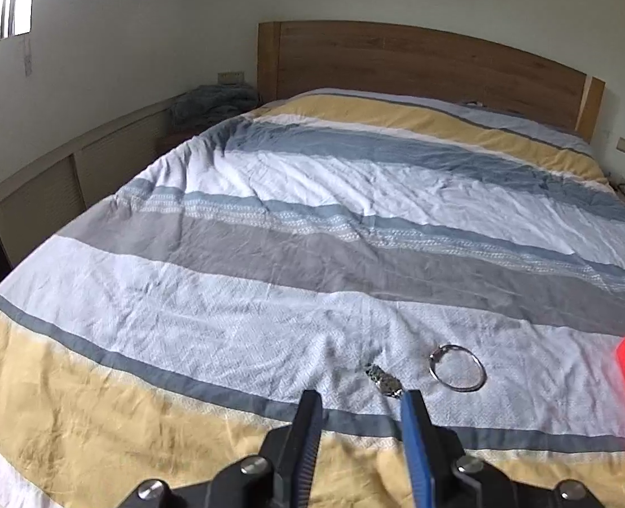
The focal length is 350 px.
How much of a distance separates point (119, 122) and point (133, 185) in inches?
36.48

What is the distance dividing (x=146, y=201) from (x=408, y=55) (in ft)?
4.761

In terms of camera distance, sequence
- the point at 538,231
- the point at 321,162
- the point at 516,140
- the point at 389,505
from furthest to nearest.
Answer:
the point at 516,140
the point at 321,162
the point at 538,231
the point at 389,505

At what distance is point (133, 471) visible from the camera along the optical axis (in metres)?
0.252

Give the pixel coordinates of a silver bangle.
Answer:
(458, 368)

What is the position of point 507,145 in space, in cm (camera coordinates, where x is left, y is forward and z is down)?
(-77.5, 122.2, -47.8)

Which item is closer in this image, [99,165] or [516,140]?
[516,140]

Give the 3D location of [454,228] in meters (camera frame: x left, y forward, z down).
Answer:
(-0.276, 0.639, -0.056)

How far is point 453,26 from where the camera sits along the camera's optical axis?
1.393 meters

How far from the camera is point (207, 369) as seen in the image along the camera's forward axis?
14.20 inches

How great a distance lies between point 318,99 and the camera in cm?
141.9

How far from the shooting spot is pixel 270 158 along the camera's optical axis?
0.972 meters

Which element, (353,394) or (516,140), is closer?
(353,394)

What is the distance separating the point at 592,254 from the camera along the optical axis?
0.593m

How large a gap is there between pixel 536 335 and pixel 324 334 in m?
0.295

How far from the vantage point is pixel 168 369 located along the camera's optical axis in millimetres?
355

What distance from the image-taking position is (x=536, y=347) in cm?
38.0

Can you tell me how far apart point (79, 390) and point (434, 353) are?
430 millimetres
